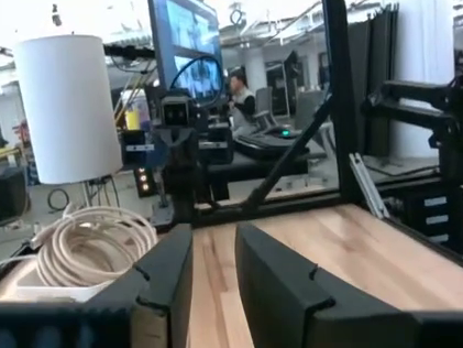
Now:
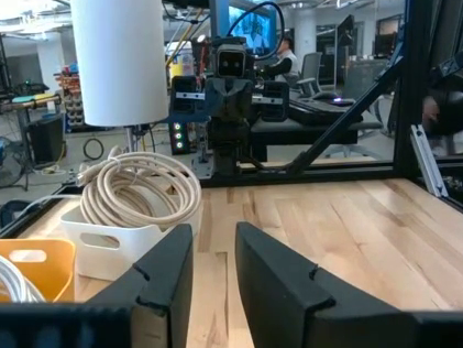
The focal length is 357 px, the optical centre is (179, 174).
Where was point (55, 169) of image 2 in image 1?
[19, 223]
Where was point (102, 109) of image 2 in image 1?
[55, 167]
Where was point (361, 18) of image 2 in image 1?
[304, 52]
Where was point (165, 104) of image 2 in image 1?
[118, 155]
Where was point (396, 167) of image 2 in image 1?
[342, 194]
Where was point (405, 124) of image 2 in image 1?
[343, 154]
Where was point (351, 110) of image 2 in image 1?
[295, 144]
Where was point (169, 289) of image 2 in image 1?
on the gripper
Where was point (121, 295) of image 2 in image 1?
on the gripper
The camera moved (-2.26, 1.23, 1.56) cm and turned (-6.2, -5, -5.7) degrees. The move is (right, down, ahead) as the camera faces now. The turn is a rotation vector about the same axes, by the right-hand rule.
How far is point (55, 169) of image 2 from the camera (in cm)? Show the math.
Same point in image 1: (19, 223)
Lens distortion: small
Corrected for the turn = (19, 223) rotated by (6.2, 5, 5.7) degrees = (54, 169)
Shift in x = 54 − 55 = -1 px, too small to triangulate
Depth ≈ 360.1 cm
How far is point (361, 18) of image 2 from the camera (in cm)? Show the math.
Same point in image 1: (304, 52)
Lens distortion: small
Corrected for the turn = (304, 52) rotated by (6.2, 5, 5.7) degrees = (361, 17)
Shift in y = 17 − 18 = -1 px, too small to triangulate
Depth ≈ 415.6 cm
